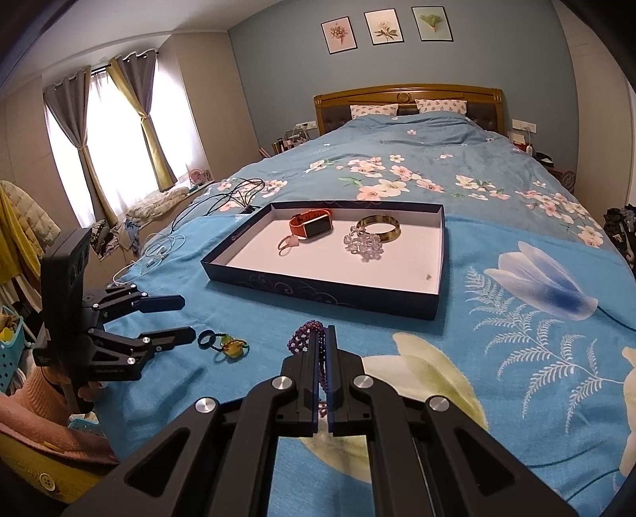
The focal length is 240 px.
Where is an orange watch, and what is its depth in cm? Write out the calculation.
Position in the image: (308, 225)
Edge pixels: (290, 230), (331, 217)
Apparent size = √((331 − 290)² + (230 − 217)²) = 43 px
True size ≈ 6.2 cm
Depth = focal length × true size ÷ apparent size = 240 × 6.2 ÷ 43 = 34.6 cm
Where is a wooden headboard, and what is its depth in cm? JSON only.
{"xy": [484, 105], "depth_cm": 129.3}
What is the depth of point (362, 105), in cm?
181.8
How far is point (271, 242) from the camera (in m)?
0.377
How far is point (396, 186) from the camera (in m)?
0.604
